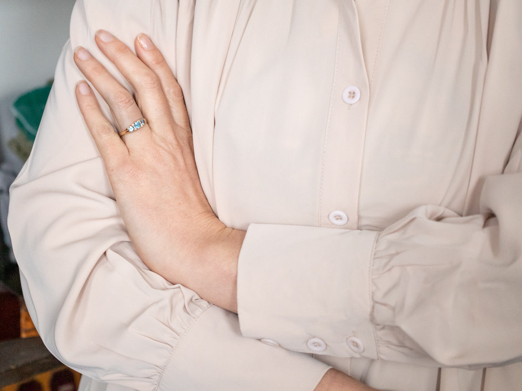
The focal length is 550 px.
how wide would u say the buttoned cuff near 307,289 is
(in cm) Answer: I'd estimate 8.1 cm.
